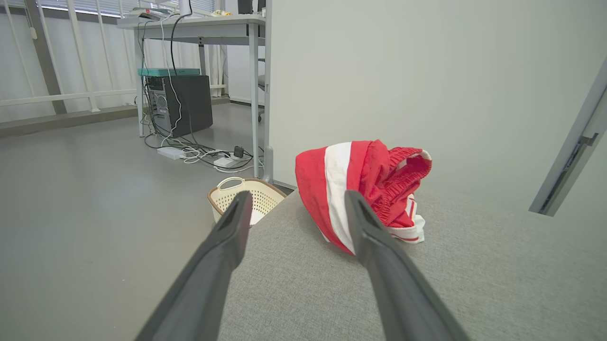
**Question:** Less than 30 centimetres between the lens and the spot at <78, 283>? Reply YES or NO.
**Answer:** NO.

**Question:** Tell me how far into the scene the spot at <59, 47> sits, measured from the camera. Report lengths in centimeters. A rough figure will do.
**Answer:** 193 centimetres.

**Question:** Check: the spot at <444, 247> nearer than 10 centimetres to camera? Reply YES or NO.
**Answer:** NO.

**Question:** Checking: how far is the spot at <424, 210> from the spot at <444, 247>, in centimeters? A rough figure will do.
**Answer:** 10 centimetres.

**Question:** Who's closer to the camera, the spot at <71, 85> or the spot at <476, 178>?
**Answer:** The spot at <476, 178>.

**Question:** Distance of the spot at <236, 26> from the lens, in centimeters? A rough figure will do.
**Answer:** 108 centimetres.

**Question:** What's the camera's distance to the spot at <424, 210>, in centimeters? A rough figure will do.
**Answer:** 40 centimetres.

